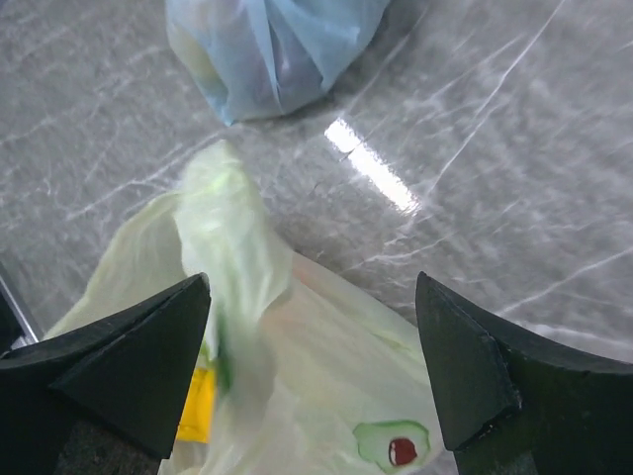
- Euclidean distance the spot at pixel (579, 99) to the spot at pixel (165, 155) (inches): 16
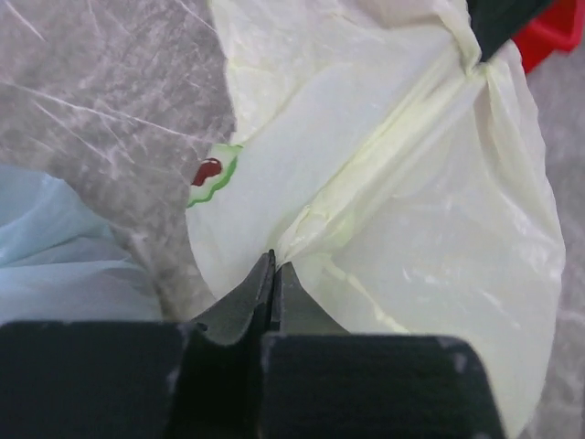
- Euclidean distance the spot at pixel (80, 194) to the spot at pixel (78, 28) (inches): 8
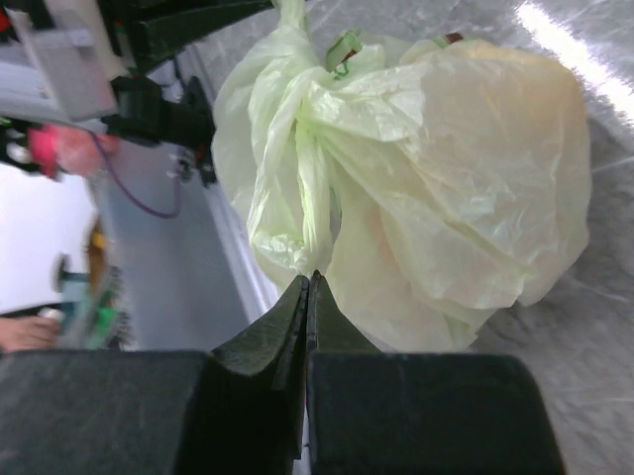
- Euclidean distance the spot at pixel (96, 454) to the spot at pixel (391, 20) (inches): 16
